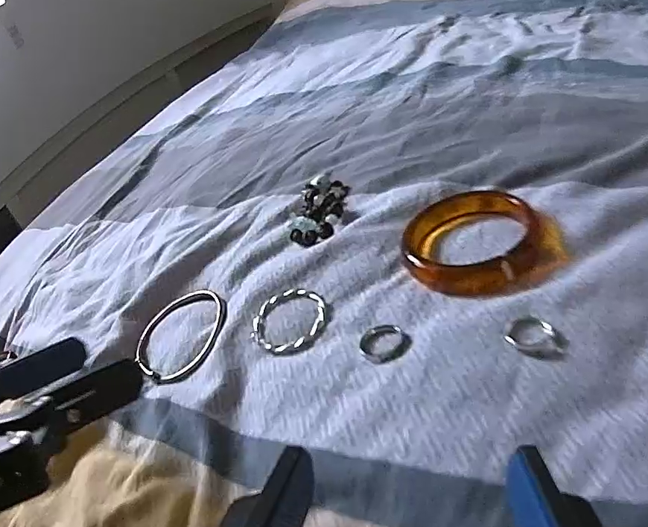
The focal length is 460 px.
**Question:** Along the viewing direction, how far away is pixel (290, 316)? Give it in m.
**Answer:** 0.240 m.

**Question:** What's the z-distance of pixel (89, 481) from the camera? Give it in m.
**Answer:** 0.205 m.

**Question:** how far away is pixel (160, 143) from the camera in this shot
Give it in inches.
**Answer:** 25.9 in.

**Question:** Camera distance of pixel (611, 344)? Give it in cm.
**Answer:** 15.3 cm.

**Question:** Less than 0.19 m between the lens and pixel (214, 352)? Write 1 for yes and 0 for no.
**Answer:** 0

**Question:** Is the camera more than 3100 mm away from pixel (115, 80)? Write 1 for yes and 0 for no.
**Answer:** 0

